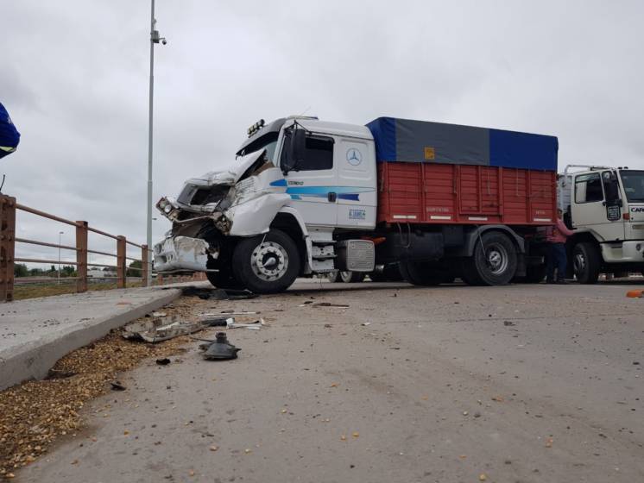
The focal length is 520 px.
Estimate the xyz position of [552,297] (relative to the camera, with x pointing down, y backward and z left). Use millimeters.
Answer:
(782, -7195, -3196)

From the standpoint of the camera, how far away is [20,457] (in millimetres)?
2006

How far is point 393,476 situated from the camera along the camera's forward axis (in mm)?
1858

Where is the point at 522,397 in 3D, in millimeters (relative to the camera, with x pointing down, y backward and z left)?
(809, -2701, -1043)

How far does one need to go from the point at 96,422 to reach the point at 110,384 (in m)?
0.59

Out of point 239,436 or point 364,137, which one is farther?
point 364,137

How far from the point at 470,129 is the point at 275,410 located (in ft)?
29.4

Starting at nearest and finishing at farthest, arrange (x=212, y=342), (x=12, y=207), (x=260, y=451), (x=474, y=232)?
(x=260, y=451) < (x=212, y=342) < (x=12, y=207) < (x=474, y=232)

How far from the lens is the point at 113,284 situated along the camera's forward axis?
36.6ft

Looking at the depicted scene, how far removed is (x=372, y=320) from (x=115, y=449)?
3533 millimetres

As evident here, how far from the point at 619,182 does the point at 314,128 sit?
23.7 ft

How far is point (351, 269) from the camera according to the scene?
9.21 metres

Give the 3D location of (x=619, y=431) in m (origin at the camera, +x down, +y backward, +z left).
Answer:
(0.83, -2.26, -1.29)

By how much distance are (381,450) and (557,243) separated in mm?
10868

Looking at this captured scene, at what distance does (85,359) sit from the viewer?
341 cm

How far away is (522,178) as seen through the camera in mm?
10977

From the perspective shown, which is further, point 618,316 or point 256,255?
point 256,255

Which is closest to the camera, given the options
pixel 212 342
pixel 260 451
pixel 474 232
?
pixel 260 451

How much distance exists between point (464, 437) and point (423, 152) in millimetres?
8111

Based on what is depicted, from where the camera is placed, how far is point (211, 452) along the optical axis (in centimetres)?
206

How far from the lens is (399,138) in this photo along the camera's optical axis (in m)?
9.53

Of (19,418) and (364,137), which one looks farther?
(364,137)

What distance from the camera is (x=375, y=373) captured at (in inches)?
125
